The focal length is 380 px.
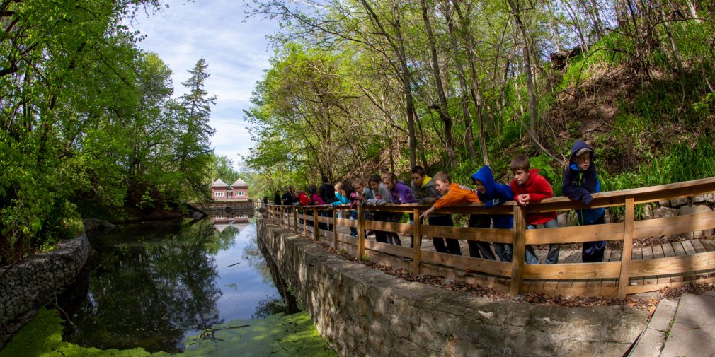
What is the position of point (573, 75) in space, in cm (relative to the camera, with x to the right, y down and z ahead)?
(578, -275, 1011)

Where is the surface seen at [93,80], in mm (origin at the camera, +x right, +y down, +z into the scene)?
(-7161, -2673, 10316)

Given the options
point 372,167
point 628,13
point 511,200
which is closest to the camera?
point 511,200

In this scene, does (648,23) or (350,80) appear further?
(350,80)

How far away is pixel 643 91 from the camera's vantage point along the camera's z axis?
751cm

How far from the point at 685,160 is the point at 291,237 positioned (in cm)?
841

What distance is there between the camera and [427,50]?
34.6 feet

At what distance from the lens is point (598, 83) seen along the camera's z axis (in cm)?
888

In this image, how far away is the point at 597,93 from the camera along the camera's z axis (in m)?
8.78

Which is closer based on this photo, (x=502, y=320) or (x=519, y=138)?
(x=502, y=320)

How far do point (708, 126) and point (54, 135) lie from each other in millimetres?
14200

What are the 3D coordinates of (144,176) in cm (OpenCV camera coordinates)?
(-1289, -13, 2294)

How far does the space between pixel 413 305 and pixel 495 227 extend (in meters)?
1.22

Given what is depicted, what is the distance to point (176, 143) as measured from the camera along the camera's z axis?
3286cm

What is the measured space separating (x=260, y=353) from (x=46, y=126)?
23.8 feet

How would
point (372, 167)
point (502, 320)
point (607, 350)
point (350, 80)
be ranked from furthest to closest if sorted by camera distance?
point (372, 167) > point (350, 80) > point (502, 320) > point (607, 350)

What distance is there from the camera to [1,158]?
21.6ft

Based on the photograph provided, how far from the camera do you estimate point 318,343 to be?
5767mm

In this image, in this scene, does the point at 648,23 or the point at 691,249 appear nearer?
the point at 691,249

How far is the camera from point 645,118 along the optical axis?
709 cm

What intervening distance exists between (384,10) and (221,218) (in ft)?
133

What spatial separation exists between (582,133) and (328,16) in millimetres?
6610

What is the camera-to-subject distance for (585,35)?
10754 mm
